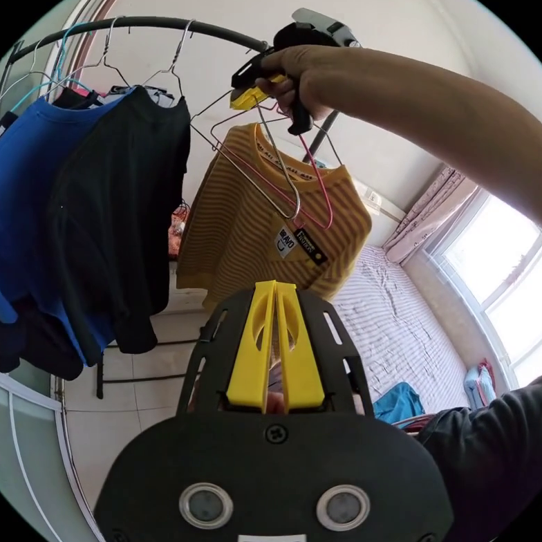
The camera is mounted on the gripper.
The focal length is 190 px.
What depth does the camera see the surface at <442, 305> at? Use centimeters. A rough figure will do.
217cm
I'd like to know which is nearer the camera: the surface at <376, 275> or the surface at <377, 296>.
the surface at <377, 296>
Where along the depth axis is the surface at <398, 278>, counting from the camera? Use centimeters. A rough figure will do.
240cm
